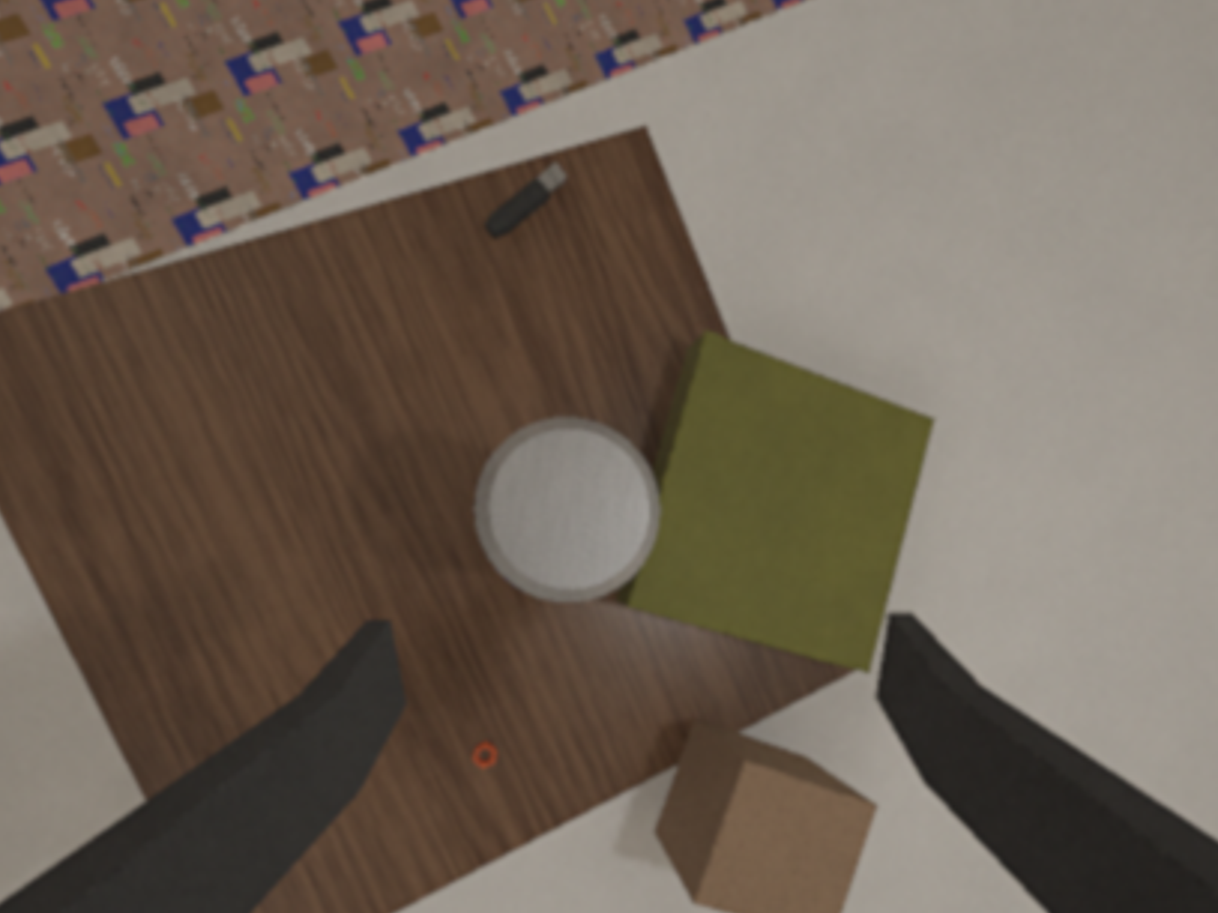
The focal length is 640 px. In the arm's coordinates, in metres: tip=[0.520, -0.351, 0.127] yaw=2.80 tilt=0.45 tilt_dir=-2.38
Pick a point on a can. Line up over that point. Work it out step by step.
Can: pixel (567, 510)
Where the gripper would land: (560, 596)
Offset right in the picture ≈ -0.011 m
Offset up in the picture ≈ 0.035 m
Picture right, in the arm's axes = (cos(yaw), sin(yaw)) = (cos(2.80), sin(2.80)) = (-0.942, 0.335)
Picture up, in the arm's axes = (-sin(yaw), cos(yaw)) = (-0.335, -0.942)
Move = offset right × picture right + offset up × picture up = -0.011 × (-0.942, 0.335) + 0.035 × (-0.335, -0.942) = (-0.001, -0.037) m
Goal = tip + move = (0.520, -0.351) + (-0.001, -0.037) = (0.519, -0.388) m
Distance to move = √((-0.001)² + (-0.037)²) = 0.037 m
Lined up before moving (within 0.02 m)? 0.037 ≥ 0.02, so no
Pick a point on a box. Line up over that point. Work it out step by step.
Box: pixel (779, 504)
Where the gripper would land: (560, 596)
Offset right in the picture ≈ 0.101 m
Offset up in the picture ≈ 0.043 m
Picture right, in the arm's axes = (cos(yaw), sin(yaw)) = (cos(2.80), sin(2.80)) = (-0.942, 0.335)
Picture up, in the arm's axes = (-sin(yaw), cos(yaw)) = (-0.335, -0.942)
Move = offset right × picture right + offset up × picture up = 0.101 × (-0.942, 0.335) + 0.043 × (-0.335, -0.942) = (-0.110, -0.007) m
Goal = tip + move = (0.520, -0.351) + (-0.110, -0.007) = (0.410, -0.358) m
Distance to move = √((-0.110)² + (-0.007)²) = 0.110 m
Lined up before moving (within 0.02 m)? 0.110 ≥ 0.02, so no
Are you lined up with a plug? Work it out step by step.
Plug: pixel (525, 202)
Where the gripper would land: (560, 596)
Offset right in the picture ≈ -0.016 m
Offset up in the picture ≈ 0.186 m
Picture right, in the arm's axes = (cos(yaw), sin(yaw)) = (cos(2.80), sin(2.80)) = (-0.942, 0.335)
Picture up, in the arm's axes = (-sin(yaw), cos(yaw)) = (-0.335, -0.942)
Move = offset right × picture right + offset up × picture up = -0.016 × (-0.942, 0.335) + 0.186 × (-0.335, -0.942) = (-0.047, -0.181) m
Goal = tip + move = (0.520, -0.351) + (-0.047, -0.181) = (0.473, -0.532) m
Distance to move = √((-0.047)² + (-0.181)²) = 0.187 m
Lined up (within 0.02 m)? 0.187 ≥ 0.02, so no
